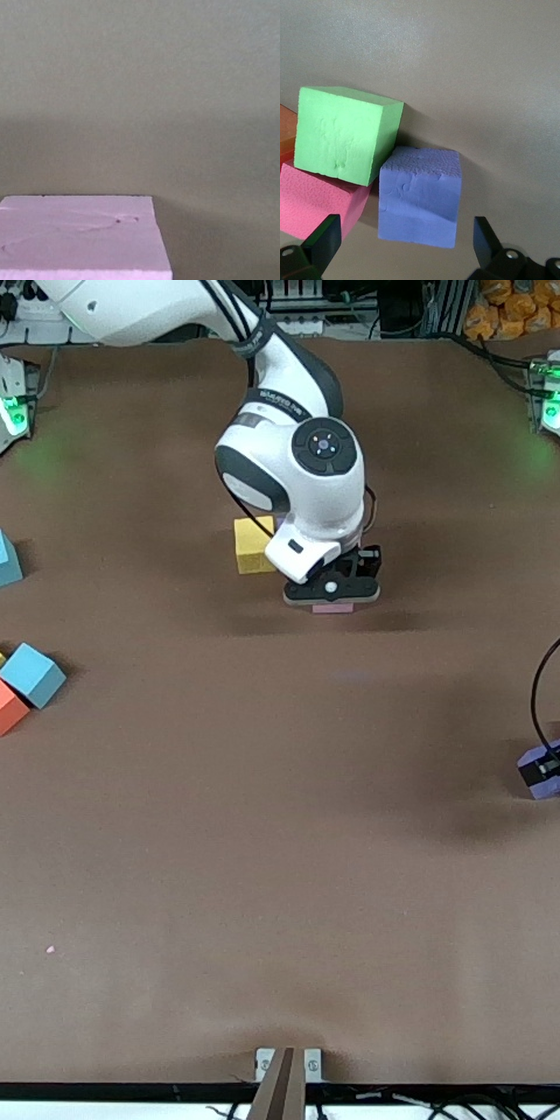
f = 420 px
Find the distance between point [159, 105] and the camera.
168 mm
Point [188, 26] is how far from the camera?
161 mm
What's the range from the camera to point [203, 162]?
173 mm
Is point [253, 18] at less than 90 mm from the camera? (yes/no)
no
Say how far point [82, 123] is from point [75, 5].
46 mm
